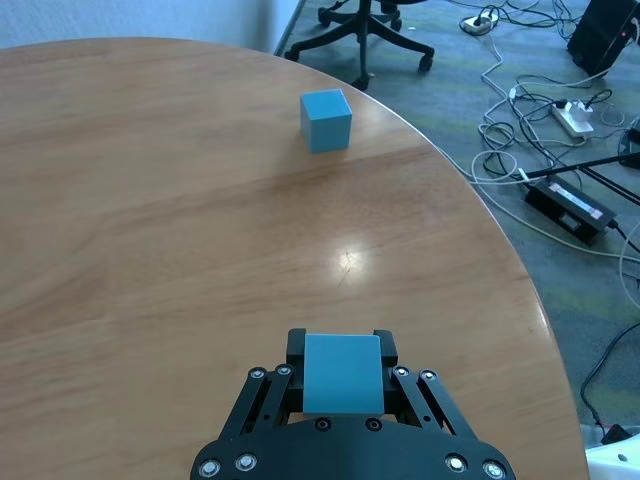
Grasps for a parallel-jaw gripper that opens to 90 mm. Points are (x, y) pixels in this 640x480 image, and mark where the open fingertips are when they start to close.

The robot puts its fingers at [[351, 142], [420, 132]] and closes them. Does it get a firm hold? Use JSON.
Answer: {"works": false, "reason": "finger_hits_object"}

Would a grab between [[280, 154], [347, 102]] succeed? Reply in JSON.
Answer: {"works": true}

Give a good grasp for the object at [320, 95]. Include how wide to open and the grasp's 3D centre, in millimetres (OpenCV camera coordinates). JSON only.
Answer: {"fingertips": [[288, 136], [358, 125]], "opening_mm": 53, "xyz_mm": [6, -84, 290]}

